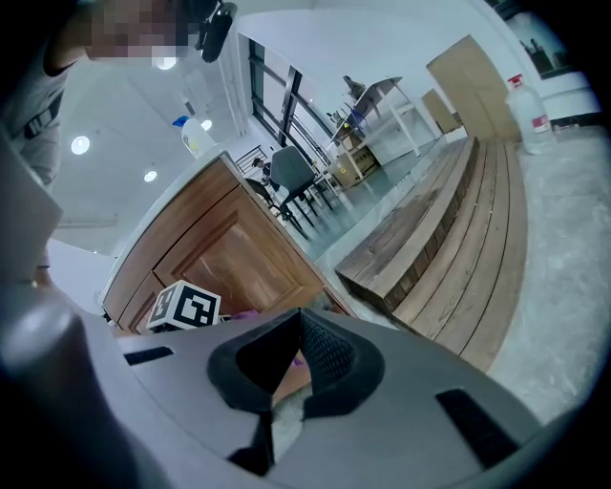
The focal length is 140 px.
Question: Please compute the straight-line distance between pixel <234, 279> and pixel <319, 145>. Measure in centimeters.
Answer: About 413.5 cm.

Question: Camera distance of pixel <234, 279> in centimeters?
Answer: About 27.9 cm.

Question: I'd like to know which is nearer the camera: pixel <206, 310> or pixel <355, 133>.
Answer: Pixel <206, 310>.

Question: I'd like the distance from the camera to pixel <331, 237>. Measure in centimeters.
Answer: About 85.3 cm.

